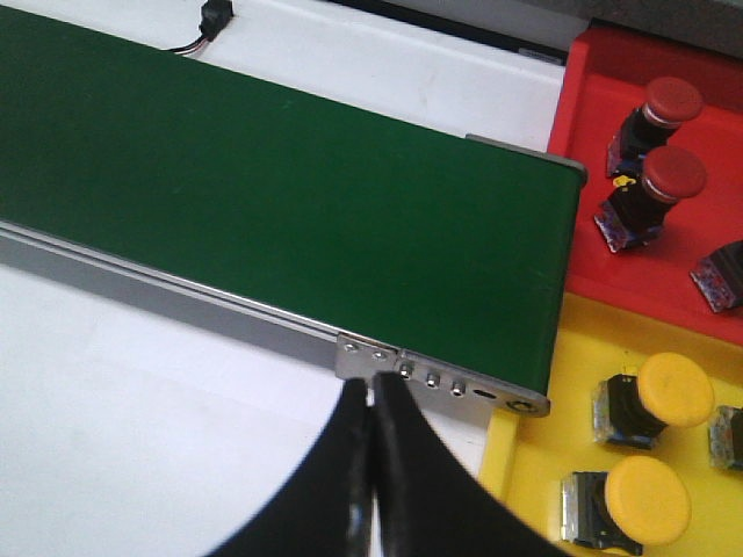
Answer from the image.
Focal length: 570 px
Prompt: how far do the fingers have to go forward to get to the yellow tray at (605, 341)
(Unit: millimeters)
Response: 236 millimeters

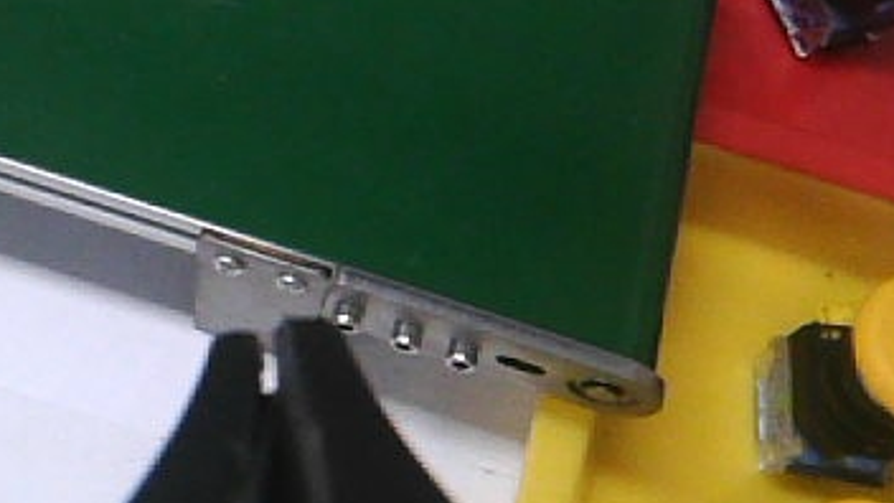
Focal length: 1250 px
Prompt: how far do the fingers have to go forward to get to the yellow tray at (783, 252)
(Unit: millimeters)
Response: 237 millimeters

